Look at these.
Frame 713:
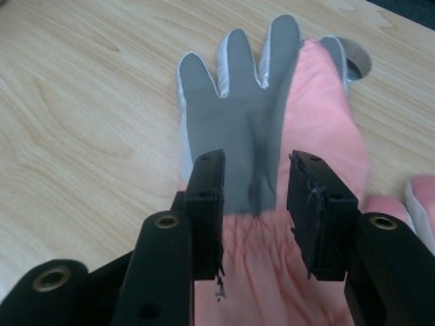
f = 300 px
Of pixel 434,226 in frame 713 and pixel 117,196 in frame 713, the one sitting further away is pixel 117,196 in frame 713.
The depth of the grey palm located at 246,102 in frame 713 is 17 cm.
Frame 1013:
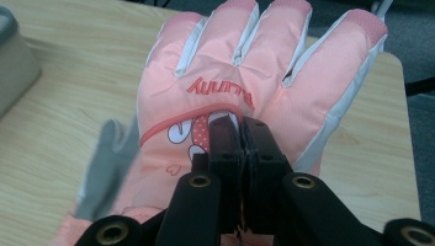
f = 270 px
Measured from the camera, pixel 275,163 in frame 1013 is 8 cm away.
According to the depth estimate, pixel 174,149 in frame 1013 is 12 cm from the camera.
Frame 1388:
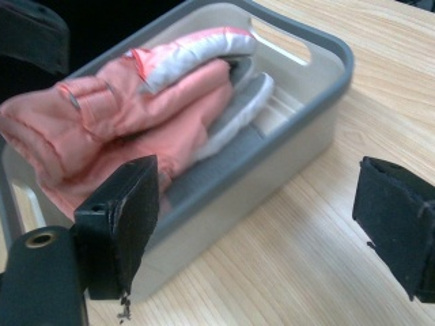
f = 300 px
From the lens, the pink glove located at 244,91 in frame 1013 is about 13 cm away.
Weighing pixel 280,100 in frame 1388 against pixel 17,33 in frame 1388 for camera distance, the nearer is pixel 17,33 in frame 1388.
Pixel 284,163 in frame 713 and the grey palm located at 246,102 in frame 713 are 5 cm apart.
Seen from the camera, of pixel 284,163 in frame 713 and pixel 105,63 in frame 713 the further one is pixel 105,63 in frame 713.
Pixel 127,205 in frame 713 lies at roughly 17 cm from the camera.
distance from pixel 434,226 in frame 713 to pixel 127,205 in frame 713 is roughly 16 cm
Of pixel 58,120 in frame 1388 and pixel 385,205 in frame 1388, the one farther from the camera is pixel 58,120 in frame 1388.
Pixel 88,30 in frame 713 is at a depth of 24 cm.
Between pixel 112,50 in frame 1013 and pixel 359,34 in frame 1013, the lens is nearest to pixel 359,34 in frame 1013.
